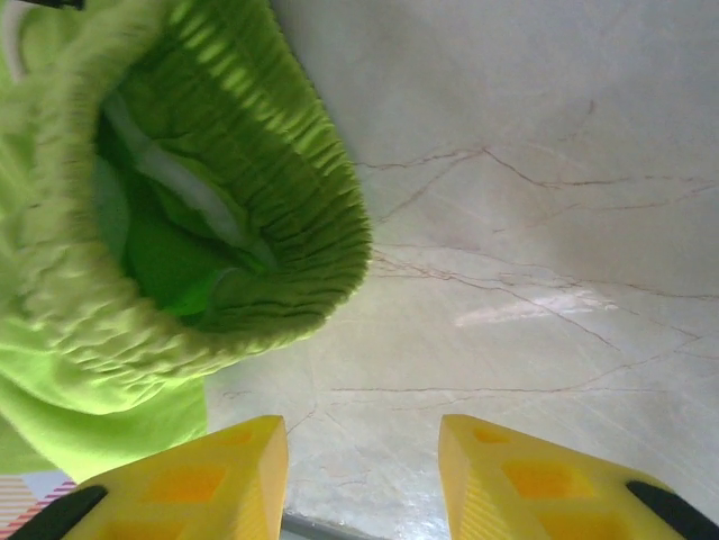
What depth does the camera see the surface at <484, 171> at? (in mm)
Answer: 105 mm
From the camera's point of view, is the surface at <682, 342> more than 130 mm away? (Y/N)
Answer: N
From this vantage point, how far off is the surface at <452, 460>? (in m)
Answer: 0.082 m
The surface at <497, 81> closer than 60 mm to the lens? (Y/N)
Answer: N
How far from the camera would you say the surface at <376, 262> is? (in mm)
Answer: 139 mm
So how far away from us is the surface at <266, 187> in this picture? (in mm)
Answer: 130 mm
